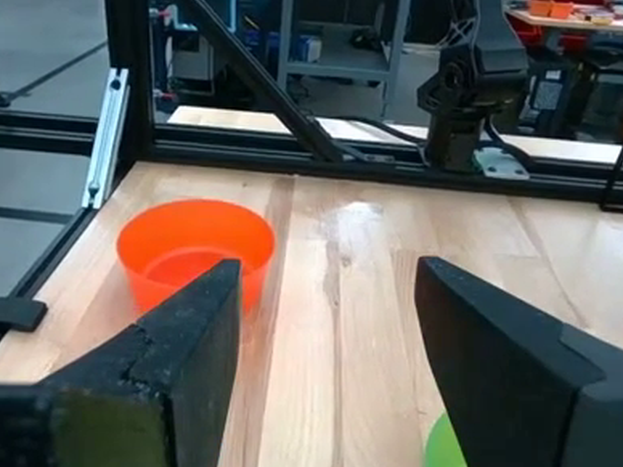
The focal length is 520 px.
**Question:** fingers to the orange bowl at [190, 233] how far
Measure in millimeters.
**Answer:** Right now, the orange bowl at [190, 233] is 334 millimeters from the gripper tips.

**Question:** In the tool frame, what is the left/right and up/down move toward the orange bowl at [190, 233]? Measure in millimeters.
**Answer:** To line the gripper up with the orange bowl at [190, 233] in its own frame, it should move 82 millimeters left and 131 millimeters down.

